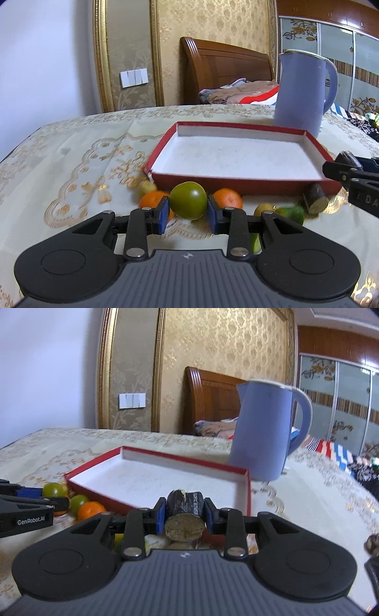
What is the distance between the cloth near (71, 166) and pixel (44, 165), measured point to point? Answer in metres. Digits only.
0.091
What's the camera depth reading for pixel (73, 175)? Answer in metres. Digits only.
0.289
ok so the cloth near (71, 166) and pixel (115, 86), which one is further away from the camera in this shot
pixel (115, 86)
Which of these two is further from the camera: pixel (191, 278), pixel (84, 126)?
pixel (84, 126)
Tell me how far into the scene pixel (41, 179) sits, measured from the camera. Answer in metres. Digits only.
0.272
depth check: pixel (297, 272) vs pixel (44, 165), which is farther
pixel (44, 165)
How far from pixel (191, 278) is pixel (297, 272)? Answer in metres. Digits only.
0.037
